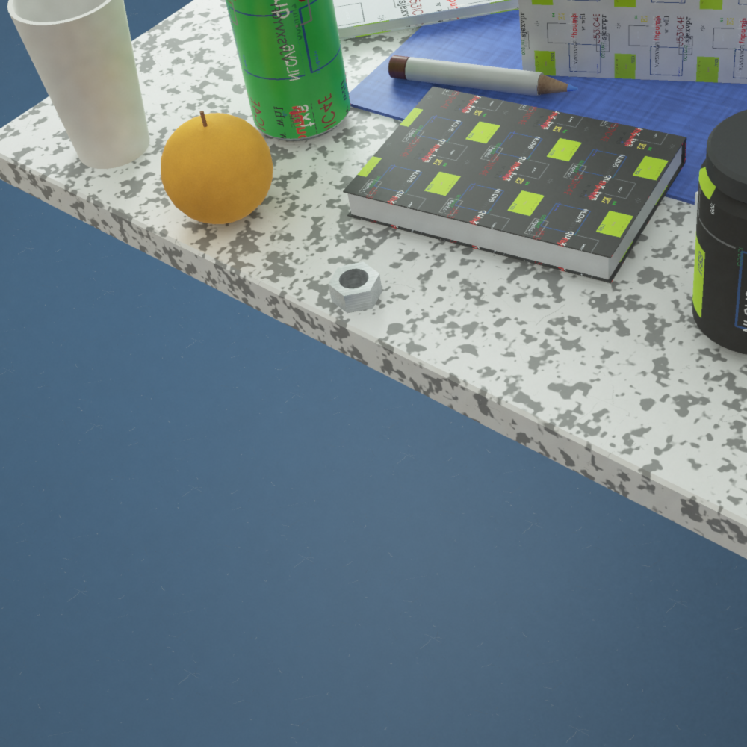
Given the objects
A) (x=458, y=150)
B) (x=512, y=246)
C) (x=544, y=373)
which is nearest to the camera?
(x=544, y=373)

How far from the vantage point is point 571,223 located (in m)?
0.739

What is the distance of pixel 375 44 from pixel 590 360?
0.355m

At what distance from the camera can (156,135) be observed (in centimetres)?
89.5

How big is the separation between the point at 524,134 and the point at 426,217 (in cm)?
9.0

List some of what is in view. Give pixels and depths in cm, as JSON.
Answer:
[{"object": "book", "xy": [519, 181], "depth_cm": 77.1}, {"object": "cup", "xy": [87, 75], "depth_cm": 81.7}]

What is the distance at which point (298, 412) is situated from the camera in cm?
161.5

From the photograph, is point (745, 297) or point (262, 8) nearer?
point (745, 297)

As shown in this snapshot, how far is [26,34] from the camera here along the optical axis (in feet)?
2.629

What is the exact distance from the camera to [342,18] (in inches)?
37.31

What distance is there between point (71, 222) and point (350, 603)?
2.733 ft

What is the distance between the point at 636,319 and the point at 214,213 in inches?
10.15

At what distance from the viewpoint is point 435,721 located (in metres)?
1.295

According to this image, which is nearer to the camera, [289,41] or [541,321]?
[541,321]

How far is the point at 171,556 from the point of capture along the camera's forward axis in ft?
4.867

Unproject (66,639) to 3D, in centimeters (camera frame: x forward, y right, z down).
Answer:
(142.2, -33.1, 28.8)

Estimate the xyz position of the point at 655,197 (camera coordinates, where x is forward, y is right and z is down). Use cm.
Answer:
(76.6, 16.4, -10.2)

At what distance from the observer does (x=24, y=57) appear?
230.8 cm
